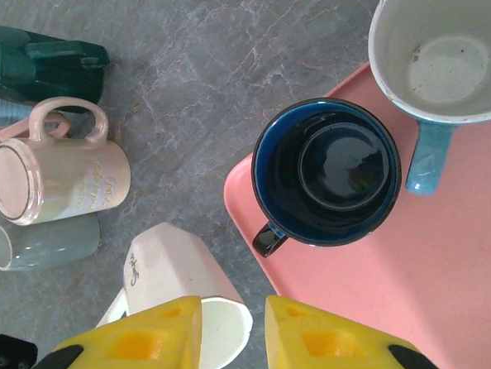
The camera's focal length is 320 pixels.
Q1. Which of the image's two halves, left or right, should you print if you want the light blue handle near (431, 155) in the print?
(A) right (B) left
A1. (A) right

Q2. In a left-right mirrored copy of the photo, which side of the cream mug near (173, 275) is the light blue handle near (431, 155) on, left or right?
(A) right (B) left
A2. (B) left

